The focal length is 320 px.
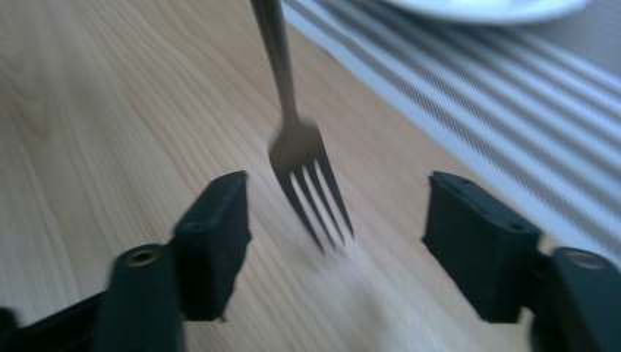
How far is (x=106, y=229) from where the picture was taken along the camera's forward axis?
168 mm

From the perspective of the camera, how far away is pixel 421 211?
173mm

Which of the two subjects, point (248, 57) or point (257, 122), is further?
point (248, 57)

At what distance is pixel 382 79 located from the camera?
22.9cm

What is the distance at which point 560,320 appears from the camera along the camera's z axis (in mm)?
58

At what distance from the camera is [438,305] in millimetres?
147

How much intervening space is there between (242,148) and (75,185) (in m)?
0.10

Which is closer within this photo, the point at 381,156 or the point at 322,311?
the point at 322,311

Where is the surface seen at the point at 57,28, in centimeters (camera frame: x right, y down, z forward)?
(-21.5, -12.5, 27.0)

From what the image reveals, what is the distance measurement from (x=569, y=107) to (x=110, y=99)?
1.034ft

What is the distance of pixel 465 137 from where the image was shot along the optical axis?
200mm

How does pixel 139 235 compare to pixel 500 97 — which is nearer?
pixel 139 235

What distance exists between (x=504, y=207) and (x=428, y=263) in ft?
0.29

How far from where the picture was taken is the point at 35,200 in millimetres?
177

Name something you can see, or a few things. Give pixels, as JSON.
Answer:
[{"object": "fork", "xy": [300, 157]}]

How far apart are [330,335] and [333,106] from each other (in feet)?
0.46

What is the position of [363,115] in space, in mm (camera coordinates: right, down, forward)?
(36, -40, 211)

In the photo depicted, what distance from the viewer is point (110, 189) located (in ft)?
0.59
